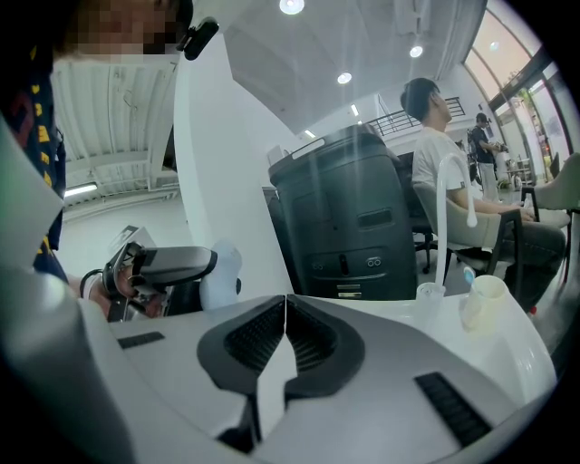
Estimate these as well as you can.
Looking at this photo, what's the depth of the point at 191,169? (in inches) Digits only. 13.3
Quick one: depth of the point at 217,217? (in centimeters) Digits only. 35.7
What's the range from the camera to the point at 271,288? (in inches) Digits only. 18.3
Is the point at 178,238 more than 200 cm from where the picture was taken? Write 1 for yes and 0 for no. 1
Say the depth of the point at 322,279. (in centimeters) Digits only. 59.4
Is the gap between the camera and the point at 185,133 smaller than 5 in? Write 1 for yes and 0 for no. 0
